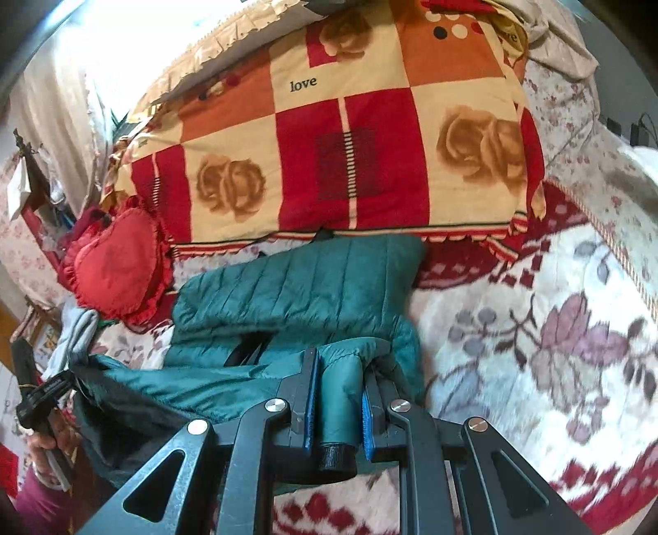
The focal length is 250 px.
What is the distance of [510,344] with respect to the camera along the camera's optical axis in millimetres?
246

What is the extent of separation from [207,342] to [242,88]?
0.52 metres

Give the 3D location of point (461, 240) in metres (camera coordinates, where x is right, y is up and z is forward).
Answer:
(0.218, 0.086, 0.383)

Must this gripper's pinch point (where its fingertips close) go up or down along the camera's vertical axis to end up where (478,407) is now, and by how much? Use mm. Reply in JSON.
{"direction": "down", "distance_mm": 81}

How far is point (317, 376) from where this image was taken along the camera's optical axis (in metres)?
0.10

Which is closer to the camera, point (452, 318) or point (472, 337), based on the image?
point (472, 337)

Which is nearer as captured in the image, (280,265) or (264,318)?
(264,318)

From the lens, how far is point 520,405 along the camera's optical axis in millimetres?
191

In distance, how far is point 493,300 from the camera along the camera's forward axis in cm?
30.3

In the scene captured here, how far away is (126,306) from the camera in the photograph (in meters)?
0.58

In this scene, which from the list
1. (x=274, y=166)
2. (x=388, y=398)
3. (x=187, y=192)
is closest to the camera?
(x=388, y=398)

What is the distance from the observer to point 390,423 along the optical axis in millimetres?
73

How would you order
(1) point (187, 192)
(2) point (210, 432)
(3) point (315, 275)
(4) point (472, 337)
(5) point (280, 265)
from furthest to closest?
(1) point (187, 192) → (5) point (280, 265) → (3) point (315, 275) → (4) point (472, 337) → (2) point (210, 432)

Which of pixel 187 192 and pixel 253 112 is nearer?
pixel 253 112

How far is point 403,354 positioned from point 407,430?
19.8 centimetres

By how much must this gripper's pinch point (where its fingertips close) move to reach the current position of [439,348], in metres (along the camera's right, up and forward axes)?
(0.125, -0.031, 0.146)

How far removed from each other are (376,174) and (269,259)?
9.50 inches

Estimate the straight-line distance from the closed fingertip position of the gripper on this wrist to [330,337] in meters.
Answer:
0.17

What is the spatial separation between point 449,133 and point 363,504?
0.53 metres

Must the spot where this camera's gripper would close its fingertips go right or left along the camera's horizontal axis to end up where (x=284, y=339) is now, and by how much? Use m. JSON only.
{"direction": "left", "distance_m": 0.064}

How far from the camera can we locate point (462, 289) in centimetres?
33.2

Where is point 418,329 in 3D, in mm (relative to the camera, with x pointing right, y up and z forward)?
(110, -47, 306)

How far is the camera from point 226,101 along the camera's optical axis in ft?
1.33

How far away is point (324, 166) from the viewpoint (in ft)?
1.44

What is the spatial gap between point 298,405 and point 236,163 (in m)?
0.55

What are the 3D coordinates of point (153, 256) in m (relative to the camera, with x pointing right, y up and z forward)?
(-0.517, 0.102, 0.602)

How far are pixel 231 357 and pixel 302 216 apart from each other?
283 millimetres
